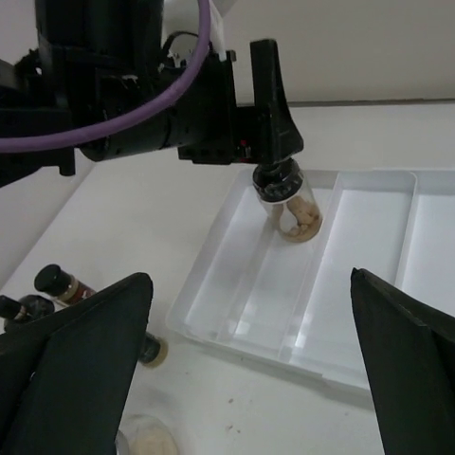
Q: Determine the left-right offset of the spice bottle at (20, 312) from the fingertips. Give it in centimeters.
A: 28.9 to the left
Q: Where does the tray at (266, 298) sit, left or right, with respect to the gripper?
A: right
Q: How much more forward travel do the fingers need to be level with the tray? Give it in centimeters. Number only.
A: 15.7
Q: How deep is the spice bottle at (20, 312) relative to the fingertips, in the gripper's pointing direction? Give it in centimeters. Number only.
A: 13.3
